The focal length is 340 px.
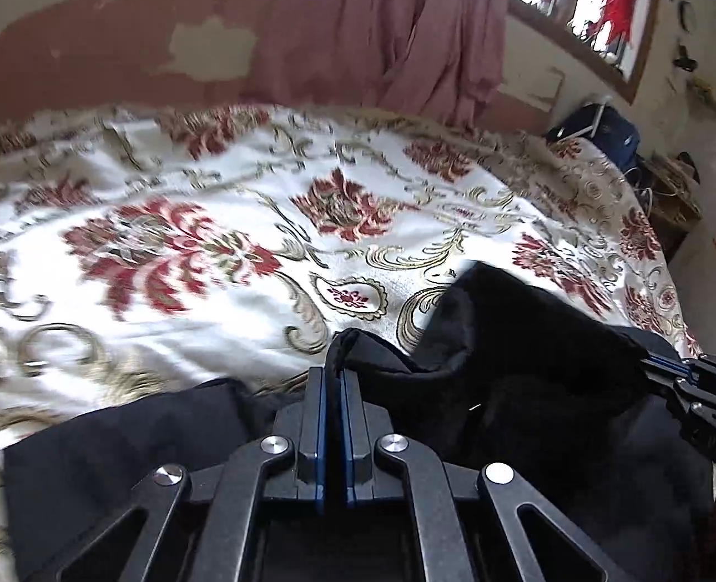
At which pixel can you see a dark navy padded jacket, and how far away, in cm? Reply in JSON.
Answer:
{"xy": [124, 453], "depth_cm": 11.3}

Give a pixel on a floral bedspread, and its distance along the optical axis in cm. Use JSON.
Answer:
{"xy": [157, 248], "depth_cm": 24.0}

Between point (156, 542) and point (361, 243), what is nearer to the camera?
point (156, 542)

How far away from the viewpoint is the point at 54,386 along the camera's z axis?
13.7cm

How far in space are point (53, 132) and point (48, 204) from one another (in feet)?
0.653

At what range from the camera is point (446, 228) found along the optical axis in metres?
0.401

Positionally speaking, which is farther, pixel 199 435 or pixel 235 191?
pixel 235 191

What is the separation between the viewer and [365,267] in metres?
0.358

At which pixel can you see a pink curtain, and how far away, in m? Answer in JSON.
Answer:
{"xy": [391, 15], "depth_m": 0.623}

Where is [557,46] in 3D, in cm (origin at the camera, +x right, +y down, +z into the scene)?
(70.9, -82.5, 79.9)

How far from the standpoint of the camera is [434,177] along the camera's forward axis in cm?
60.6

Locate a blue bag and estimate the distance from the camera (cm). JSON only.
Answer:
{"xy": [601, 126], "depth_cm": 88.3}

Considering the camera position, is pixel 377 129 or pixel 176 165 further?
pixel 377 129

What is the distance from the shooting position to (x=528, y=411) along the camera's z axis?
188mm

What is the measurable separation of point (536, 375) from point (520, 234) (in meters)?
0.290

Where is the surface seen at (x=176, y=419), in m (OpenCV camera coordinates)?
(-0.088, 0.064, 0.142)

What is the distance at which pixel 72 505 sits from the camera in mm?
80

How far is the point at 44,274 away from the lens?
0.182 m

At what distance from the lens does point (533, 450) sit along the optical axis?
7.43 inches

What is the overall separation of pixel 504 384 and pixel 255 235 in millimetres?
240

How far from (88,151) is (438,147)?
68.9 centimetres
